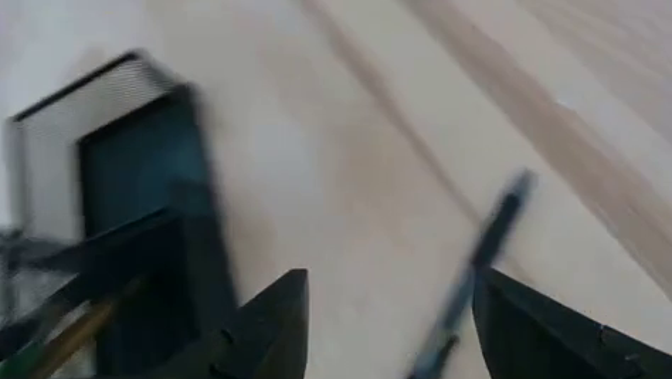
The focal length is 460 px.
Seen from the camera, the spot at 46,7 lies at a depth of 39.8cm.
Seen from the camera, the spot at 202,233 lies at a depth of 26.9cm.
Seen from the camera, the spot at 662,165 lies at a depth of 20.3cm.
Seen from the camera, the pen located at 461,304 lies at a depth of 21.6cm.
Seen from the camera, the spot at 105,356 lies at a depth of 27.6cm.
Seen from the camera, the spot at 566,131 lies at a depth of 22.2cm.
